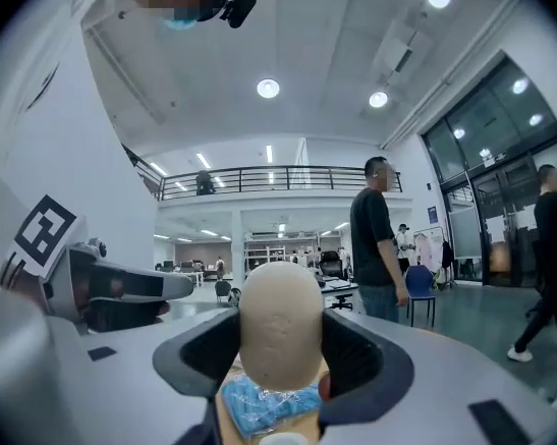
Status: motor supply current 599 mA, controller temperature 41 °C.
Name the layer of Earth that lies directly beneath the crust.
The mantle
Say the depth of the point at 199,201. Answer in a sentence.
It's 11.9ft away.
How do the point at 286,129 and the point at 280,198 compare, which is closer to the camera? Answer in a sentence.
The point at 280,198 is closer to the camera.
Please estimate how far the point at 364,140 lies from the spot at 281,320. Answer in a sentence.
They're about 19.1ft apart.
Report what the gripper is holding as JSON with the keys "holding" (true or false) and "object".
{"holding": true, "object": "smooth, cream-coloured rounded object"}
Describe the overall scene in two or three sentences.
This is a large, bright indoor workspace with a high white ceiling, a railed upper level and large windows on the right. A person in a dark top stands near the centre right, another is partly visible at the right edge, and there are chairs and desks behind them. In the foreground, gripper jaws are in view above a blue item in clear plastic.
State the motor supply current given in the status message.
599 mA
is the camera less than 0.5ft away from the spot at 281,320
yes
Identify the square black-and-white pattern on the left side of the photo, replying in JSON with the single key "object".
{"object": "fiducial marker"}
